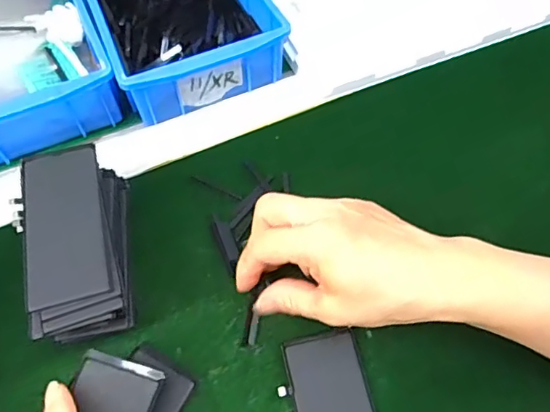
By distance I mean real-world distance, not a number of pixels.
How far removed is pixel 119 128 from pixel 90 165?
0.306 ft

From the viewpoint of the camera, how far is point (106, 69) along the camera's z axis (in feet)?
1.189

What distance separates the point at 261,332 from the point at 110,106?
8.08 inches

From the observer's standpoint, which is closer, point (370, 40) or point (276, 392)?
point (276, 392)

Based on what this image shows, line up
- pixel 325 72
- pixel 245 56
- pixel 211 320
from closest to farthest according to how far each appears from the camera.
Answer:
pixel 211 320 < pixel 245 56 < pixel 325 72

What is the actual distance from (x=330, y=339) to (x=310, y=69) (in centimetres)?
22.8

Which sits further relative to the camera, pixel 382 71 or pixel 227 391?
pixel 382 71

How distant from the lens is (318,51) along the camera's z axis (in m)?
0.448

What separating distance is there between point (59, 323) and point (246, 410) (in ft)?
0.381

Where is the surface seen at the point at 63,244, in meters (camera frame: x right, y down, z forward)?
(-0.119, 0.020, 0.304)

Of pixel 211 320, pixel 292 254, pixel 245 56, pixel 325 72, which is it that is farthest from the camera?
pixel 325 72

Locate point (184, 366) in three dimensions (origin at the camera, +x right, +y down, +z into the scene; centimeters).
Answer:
(-5.4, 9.6, 32.7)

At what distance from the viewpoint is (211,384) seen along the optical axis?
0.323m

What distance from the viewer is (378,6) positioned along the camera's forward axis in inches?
18.64

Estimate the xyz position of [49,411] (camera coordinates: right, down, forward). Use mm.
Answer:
(-113, 102, 278)

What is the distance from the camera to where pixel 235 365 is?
1.073 ft

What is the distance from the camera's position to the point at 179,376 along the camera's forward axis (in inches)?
12.65

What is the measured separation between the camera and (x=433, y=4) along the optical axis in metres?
0.474

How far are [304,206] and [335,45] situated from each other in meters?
0.205

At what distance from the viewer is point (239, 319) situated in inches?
13.40

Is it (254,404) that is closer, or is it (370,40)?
(254,404)

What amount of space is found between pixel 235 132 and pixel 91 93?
110mm

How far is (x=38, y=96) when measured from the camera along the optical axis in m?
0.348
